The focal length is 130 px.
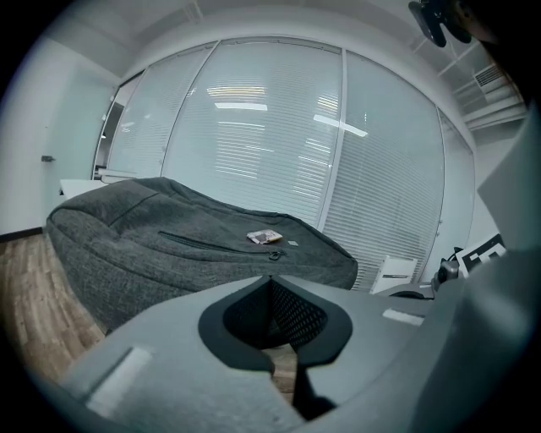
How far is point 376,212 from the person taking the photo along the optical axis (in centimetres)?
64.8

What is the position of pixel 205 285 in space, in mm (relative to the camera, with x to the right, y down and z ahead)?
(-52, 57, 88)

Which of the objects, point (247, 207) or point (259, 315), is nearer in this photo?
point (259, 315)

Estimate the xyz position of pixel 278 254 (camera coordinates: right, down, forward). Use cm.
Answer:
(1.2, 5.8, 18.1)

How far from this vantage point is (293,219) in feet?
1.247

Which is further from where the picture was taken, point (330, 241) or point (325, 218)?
point (325, 218)

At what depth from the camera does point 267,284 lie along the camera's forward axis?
9.3cm

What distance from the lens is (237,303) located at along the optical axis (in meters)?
0.064

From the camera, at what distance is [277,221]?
38.4 cm

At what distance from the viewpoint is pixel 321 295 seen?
6.5 cm

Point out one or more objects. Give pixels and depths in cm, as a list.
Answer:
- bag [194, 241]: 13.4 cm

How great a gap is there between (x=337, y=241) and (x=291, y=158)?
54.4 centimetres

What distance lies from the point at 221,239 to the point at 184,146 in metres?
0.881

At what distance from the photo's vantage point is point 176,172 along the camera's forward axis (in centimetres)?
72.2

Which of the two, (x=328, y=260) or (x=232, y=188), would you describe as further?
(x=232, y=188)

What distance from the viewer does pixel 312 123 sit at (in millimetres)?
630

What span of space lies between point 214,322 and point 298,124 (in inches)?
33.13

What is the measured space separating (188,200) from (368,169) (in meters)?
0.882
